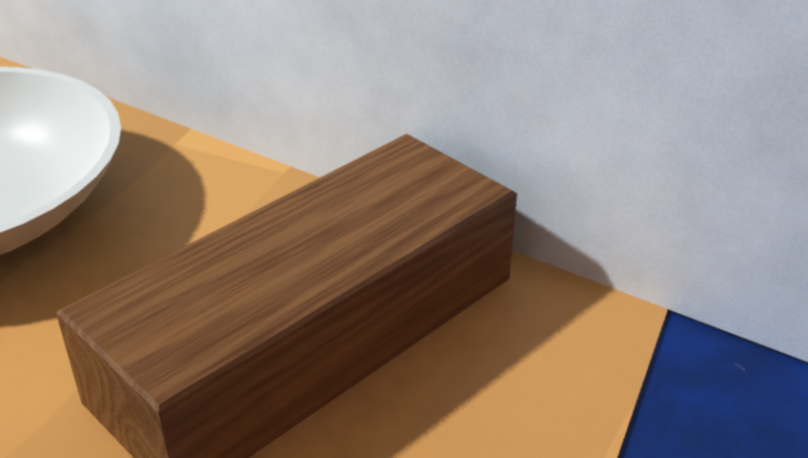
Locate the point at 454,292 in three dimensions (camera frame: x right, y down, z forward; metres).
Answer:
(0.012, 0.016, 0.240)

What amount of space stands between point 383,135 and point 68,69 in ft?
0.444

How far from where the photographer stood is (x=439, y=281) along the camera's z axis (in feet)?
0.765

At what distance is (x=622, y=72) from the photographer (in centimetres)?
22.2

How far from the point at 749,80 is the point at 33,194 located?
7.84 inches

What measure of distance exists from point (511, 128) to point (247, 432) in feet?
0.333

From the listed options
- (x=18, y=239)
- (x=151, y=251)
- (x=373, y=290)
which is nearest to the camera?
(x=373, y=290)

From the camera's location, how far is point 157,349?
0.195 meters

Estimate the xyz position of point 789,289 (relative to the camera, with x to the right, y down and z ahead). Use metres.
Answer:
(0.091, 0.014, 0.227)

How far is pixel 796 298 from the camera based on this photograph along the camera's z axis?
0.228 metres

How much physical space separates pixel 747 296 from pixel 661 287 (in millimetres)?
22

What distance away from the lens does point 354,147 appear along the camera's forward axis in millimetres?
283

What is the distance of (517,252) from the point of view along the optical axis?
0.881 ft

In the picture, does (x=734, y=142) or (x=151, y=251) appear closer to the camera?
(x=734, y=142)

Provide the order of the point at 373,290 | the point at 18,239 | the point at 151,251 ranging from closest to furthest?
1. the point at 373,290
2. the point at 18,239
3. the point at 151,251

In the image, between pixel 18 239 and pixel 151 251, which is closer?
pixel 18 239

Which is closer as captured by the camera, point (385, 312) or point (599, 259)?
point (385, 312)

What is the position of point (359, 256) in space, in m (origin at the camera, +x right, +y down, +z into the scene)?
(-0.010, 0.006, 0.219)

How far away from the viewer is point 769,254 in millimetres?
225

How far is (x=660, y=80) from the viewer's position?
21.8cm

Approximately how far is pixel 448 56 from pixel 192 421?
0.370 ft

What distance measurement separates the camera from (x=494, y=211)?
9.32 inches

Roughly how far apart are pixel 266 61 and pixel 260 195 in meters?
0.040
